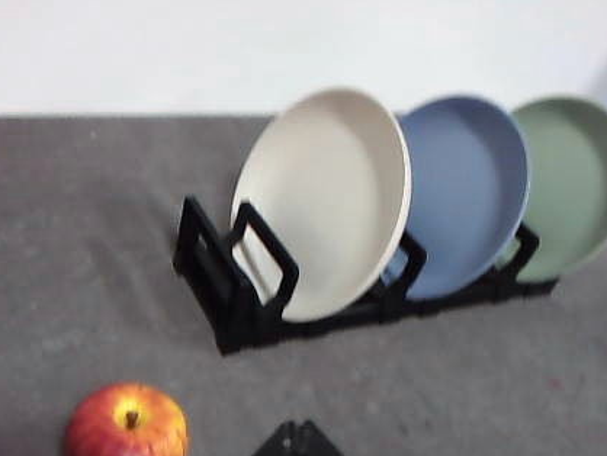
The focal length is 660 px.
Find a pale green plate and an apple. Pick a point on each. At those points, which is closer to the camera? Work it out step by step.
Pale green plate: pixel (581, 153), depth: about 67.6 cm
Apple: pixel (127, 443), depth: about 37.9 cm
Depths: 37.9 < 67.6
Answer: apple
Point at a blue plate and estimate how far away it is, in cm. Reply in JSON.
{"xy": [468, 153], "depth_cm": 62.1}
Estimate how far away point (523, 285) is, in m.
0.701
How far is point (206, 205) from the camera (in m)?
0.699
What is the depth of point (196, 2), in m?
0.754
